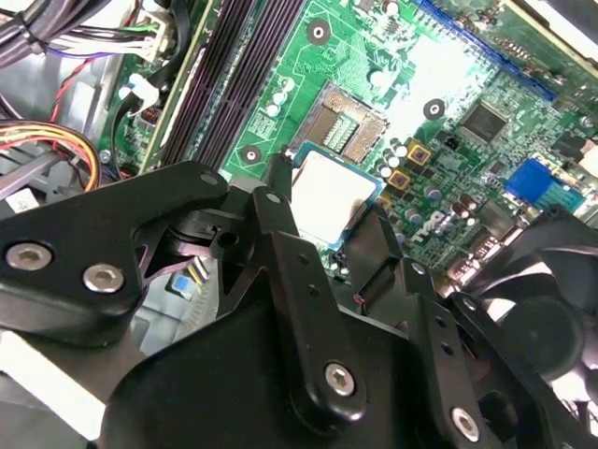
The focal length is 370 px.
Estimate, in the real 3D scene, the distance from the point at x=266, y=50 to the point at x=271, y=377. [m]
About 0.168 meters

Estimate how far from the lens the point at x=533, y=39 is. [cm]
About 12.9 centimeters

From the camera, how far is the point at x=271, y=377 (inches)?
About 2.6 inches

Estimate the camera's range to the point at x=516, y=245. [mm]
About 185 millimeters

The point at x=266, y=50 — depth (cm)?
About 18.7 centimeters

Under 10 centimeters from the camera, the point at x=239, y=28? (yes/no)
No

